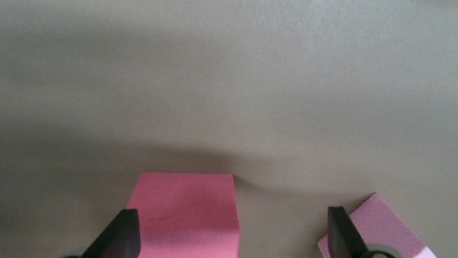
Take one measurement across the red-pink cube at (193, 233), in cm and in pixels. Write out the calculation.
Real size ≈ 4.6 cm
Opposite edges: (140, 232), (239, 234)
Size in the image = sqrt((239 - 140)^2 + (234 - 232)^2) = 99 px
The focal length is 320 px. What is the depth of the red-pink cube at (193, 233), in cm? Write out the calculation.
Depth = focal length * real size / size in the image = 320 * 4.6 / 99 = 14.9 cm
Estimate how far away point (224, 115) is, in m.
0.201
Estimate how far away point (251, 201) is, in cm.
21.8
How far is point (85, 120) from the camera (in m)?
0.189
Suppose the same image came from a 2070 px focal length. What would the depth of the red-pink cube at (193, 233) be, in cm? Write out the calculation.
Depth = focal length * real size / size in the image = 2070 * 4.6 / 99 = 96.2 cm
